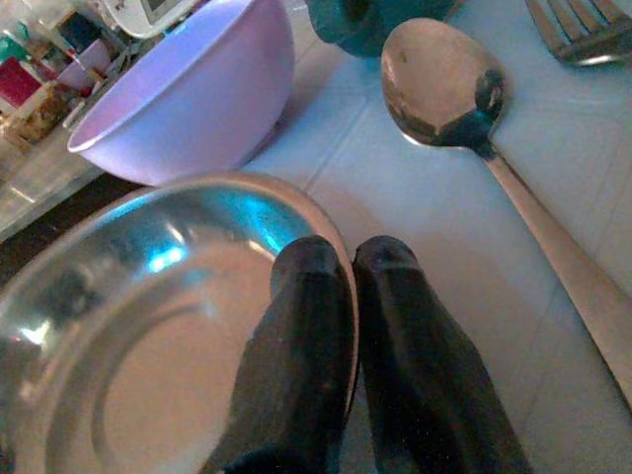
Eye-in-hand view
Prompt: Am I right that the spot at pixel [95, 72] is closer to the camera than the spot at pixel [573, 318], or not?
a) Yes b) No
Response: b) No

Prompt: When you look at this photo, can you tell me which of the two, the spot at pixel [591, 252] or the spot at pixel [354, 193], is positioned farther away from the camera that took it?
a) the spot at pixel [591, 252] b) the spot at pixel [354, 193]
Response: b) the spot at pixel [354, 193]

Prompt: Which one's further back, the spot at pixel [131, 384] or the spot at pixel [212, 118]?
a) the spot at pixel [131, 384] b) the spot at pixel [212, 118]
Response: b) the spot at pixel [212, 118]

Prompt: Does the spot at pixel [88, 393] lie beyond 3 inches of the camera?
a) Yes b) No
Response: a) Yes

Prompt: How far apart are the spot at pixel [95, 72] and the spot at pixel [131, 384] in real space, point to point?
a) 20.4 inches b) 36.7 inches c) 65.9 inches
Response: b) 36.7 inches

